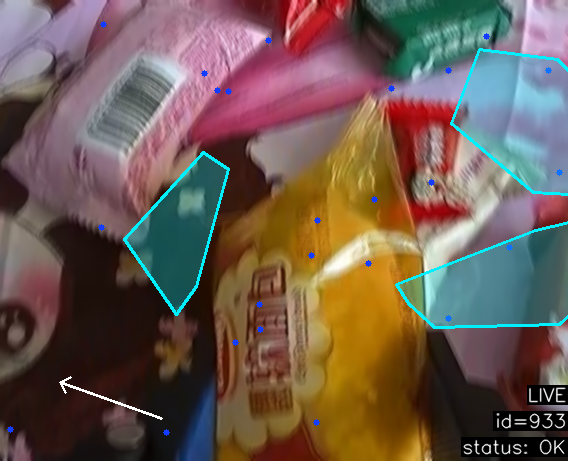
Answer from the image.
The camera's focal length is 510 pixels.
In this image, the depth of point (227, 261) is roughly twelve centimetres.
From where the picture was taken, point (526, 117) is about twenty centimetres away.
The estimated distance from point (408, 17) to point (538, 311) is thirteen centimetres.
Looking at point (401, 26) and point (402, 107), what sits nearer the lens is point (402, 107).
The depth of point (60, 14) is twenty-one centimetres.
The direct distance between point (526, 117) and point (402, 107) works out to eight centimetres.
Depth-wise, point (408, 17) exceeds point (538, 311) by six centimetres.
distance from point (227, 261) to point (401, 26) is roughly fourteen centimetres
